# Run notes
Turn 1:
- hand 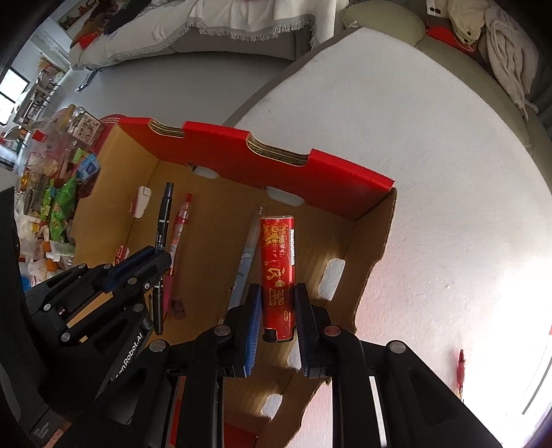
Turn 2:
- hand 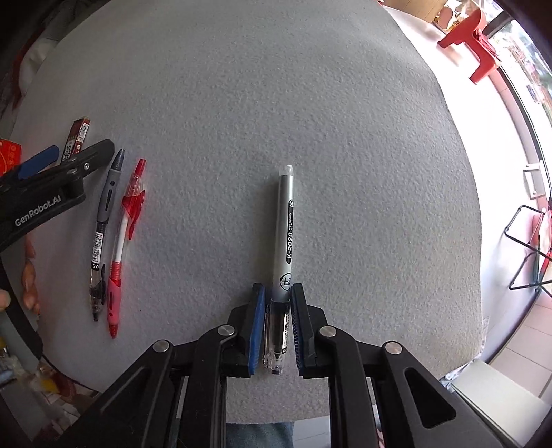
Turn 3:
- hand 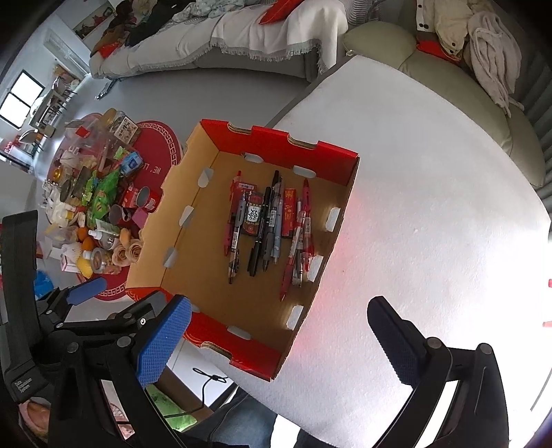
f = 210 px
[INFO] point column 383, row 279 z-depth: 28.6 cm
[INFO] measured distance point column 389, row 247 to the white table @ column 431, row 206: 11.3 cm
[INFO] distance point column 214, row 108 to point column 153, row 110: 56.3 cm
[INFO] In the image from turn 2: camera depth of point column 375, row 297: 11.8 cm
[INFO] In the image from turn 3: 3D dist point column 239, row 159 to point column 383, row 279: 30.7 cm
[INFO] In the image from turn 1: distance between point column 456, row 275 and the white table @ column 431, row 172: 12.0 cm
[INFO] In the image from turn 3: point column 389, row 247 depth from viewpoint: 29.3 cm
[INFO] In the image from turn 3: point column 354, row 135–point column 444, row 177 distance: 18.8 cm
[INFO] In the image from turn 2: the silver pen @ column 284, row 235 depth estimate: 11.3 cm
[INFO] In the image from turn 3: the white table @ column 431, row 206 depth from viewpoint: 29.2 cm
